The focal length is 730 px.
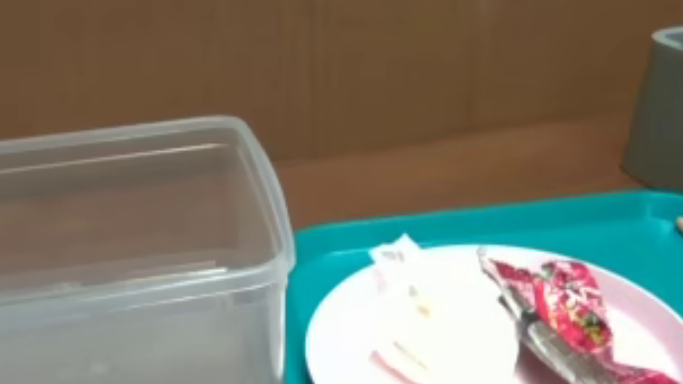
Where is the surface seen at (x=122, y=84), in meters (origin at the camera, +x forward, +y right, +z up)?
(0.573, -0.174, 0.085)

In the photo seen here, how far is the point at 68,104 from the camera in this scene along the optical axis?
0.567 metres

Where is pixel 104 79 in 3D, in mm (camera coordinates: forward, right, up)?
(568, -186, 88)

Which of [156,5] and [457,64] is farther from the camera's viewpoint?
[457,64]

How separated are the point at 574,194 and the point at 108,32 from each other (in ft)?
1.216

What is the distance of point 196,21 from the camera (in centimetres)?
57.0

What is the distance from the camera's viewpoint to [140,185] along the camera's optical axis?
0.422m

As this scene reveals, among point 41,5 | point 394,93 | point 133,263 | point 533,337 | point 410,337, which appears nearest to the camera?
point 533,337

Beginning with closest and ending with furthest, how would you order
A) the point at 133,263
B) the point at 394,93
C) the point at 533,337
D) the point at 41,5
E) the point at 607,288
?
the point at 533,337, the point at 607,288, the point at 133,263, the point at 41,5, the point at 394,93

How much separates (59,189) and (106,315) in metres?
0.181

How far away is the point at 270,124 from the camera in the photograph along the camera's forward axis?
0.621m

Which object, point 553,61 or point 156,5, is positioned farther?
point 553,61

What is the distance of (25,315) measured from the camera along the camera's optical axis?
24.6 cm

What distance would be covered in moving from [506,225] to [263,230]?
22.3 cm

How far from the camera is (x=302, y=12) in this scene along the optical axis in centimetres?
59.2

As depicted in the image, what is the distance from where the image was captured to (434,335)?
1.167 ft

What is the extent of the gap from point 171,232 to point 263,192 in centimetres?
12.8

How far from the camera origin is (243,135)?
15.51 inches

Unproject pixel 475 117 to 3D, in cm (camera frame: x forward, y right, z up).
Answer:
(67.6, 11.8, 6.5)

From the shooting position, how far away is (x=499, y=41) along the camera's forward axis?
0.652 metres

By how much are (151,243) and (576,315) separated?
24.5 cm

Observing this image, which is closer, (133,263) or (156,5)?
(133,263)

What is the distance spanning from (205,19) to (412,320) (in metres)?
0.315
